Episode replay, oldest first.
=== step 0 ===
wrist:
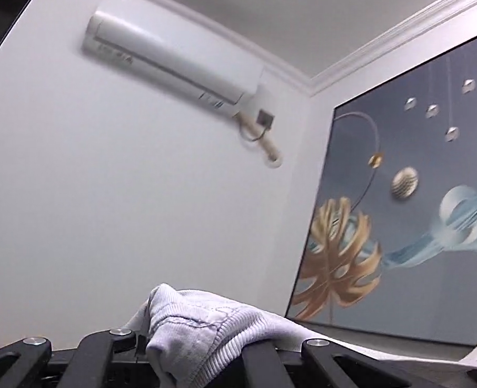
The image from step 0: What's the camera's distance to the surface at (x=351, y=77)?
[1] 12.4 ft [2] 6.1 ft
[2]

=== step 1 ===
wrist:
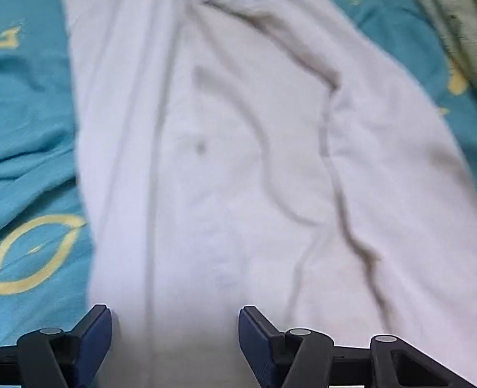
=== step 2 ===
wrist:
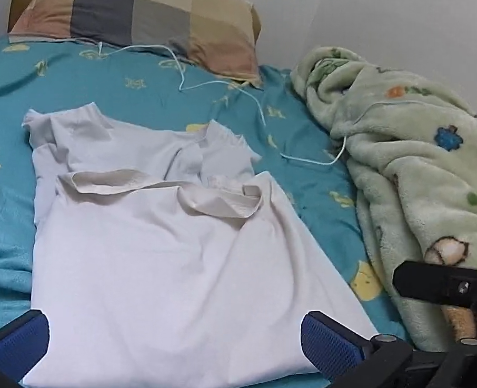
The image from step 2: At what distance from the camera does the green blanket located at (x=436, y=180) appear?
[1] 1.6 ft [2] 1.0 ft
[1]

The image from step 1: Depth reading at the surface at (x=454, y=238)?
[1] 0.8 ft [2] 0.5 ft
[1]

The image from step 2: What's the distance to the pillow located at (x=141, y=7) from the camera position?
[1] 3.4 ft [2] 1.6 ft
[1]

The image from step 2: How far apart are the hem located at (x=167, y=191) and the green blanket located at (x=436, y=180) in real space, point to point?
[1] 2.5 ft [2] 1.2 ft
[2]

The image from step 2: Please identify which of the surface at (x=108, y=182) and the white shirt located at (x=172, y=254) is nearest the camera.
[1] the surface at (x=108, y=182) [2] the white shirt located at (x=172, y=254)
[2]

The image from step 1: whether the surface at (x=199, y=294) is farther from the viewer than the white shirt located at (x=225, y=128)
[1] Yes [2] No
[2]

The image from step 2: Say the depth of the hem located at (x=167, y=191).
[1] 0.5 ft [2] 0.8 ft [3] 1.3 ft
[3]

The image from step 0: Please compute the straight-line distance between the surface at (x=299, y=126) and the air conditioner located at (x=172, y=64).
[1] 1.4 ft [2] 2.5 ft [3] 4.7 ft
[2]

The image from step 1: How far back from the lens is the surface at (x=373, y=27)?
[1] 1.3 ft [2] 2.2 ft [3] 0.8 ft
[1]

